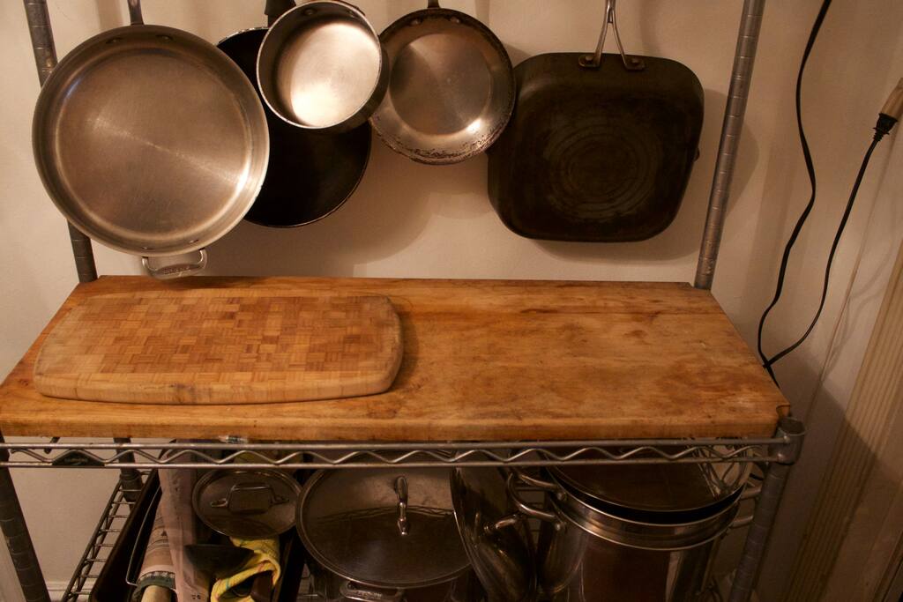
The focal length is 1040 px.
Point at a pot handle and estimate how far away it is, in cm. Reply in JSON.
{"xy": [176, 267], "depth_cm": 148.1}
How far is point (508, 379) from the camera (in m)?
1.328
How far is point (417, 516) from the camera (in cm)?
150.5
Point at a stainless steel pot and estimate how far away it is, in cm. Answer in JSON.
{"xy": [383, 527], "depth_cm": 149.4}
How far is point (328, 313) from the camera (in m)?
1.402
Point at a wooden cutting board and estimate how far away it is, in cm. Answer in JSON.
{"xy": [221, 348], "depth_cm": 132.4}
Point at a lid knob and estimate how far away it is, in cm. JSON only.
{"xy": [402, 505], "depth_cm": 146.8}
